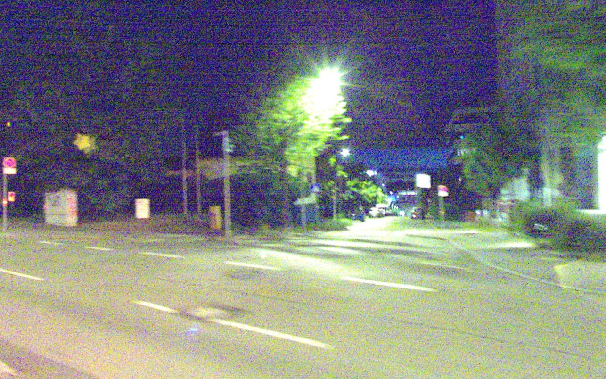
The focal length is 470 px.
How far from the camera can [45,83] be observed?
20829 millimetres

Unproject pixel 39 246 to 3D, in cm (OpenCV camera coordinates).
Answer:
(-744, 157, 1268)

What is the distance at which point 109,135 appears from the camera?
70.0ft

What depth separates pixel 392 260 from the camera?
10.4m

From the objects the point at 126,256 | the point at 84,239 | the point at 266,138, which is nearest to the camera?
the point at 126,256

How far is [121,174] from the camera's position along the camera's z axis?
835 inches

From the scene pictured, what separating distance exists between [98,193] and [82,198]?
0.99 metres

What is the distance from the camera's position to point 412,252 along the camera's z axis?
12439 millimetres

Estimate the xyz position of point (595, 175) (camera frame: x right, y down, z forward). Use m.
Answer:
(15.51, -0.74, 26.48)

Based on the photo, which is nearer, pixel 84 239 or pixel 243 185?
pixel 84 239

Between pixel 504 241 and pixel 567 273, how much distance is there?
7923 millimetres

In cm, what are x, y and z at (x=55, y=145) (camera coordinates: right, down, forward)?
(-1103, -191, 2004)

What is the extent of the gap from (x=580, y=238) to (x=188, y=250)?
924 centimetres

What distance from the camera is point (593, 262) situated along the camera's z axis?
9579 millimetres

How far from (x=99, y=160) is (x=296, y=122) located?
9.40 metres

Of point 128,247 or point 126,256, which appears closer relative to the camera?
point 126,256

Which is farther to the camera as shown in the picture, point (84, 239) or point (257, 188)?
point (257, 188)

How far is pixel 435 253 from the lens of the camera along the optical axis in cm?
1271

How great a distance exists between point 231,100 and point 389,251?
1386cm

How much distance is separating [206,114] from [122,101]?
1798 cm

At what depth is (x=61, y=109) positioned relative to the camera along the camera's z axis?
67.8ft

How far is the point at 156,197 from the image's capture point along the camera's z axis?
35.1 m

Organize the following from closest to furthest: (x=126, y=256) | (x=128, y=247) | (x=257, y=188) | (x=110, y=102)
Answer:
(x=126, y=256) < (x=128, y=247) < (x=110, y=102) < (x=257, y=188)
